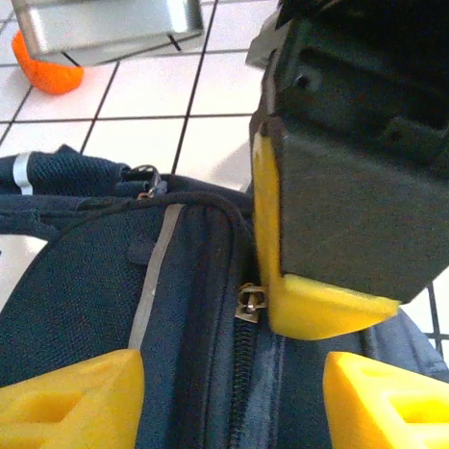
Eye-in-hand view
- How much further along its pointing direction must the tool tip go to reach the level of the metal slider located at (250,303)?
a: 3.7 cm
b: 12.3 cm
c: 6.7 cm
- a
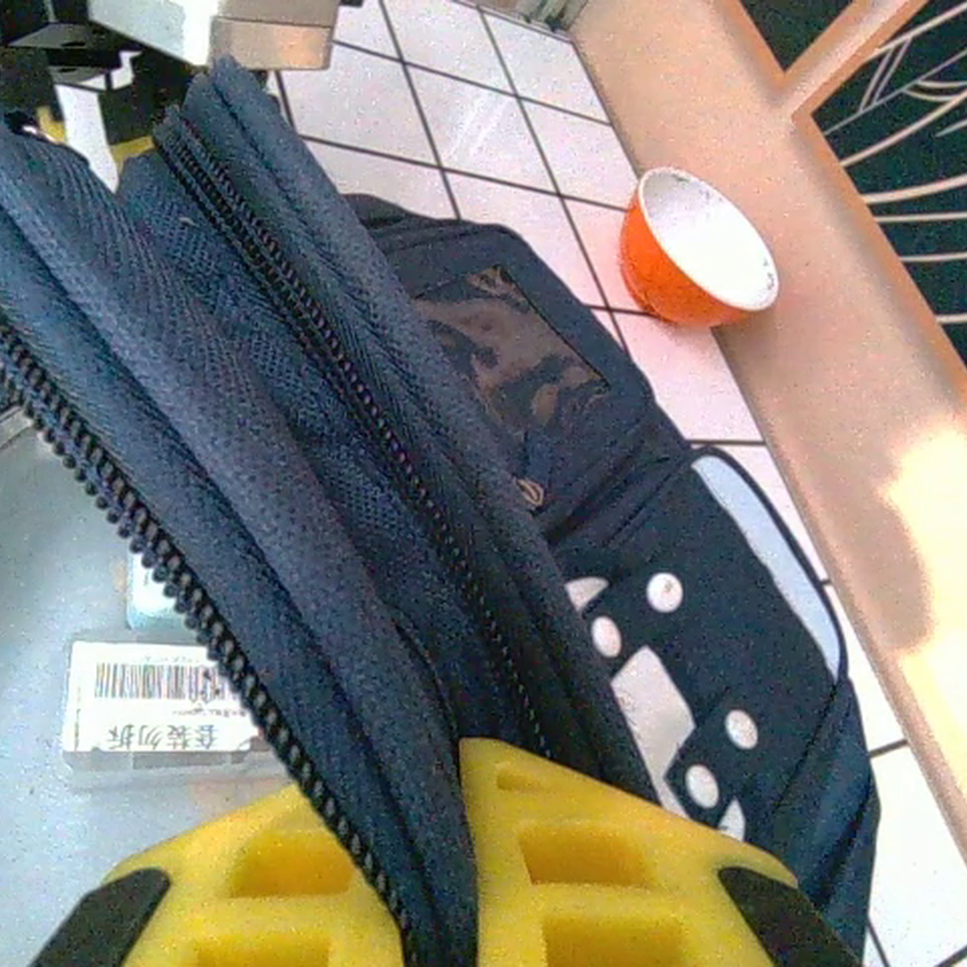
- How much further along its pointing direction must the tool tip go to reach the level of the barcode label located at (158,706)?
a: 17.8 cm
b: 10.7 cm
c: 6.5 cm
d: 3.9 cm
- b
